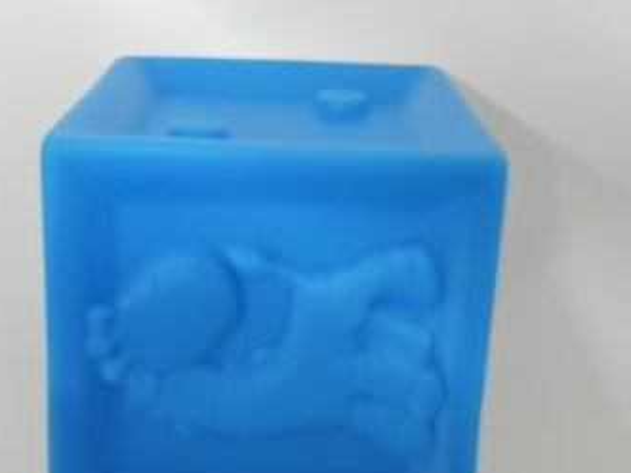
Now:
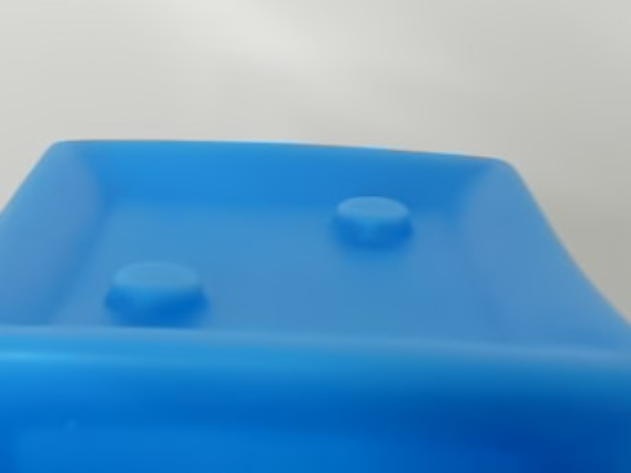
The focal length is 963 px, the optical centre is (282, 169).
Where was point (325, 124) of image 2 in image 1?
hidden
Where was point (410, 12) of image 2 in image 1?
[456, 15]
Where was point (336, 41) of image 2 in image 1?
[366, 49]
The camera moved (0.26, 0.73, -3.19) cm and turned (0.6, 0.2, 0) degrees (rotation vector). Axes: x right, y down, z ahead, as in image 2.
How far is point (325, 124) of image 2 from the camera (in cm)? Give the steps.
In image 1: hidden, so can't triangulate
Depth ≈ 19.5 cm
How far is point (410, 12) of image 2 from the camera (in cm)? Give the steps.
In image 1: (456, 15)
Lens distortion: small
Without the rotation = (456, 15) rotated by (-0.6, -0.2, 0) degrees = (452, 25)
Parallax in x = 452 - 410 = 42 px
Pixels from centre = 452 - 282 = 170 px
Depth = (focal length × move right - pixels from centre × move ahead) / parallax = (963 × 0.26 - 170 × (-3.19)) / 42 = (250.38 - (-542.3)) / 42 = 792.68 / 42 = 18.9 cm
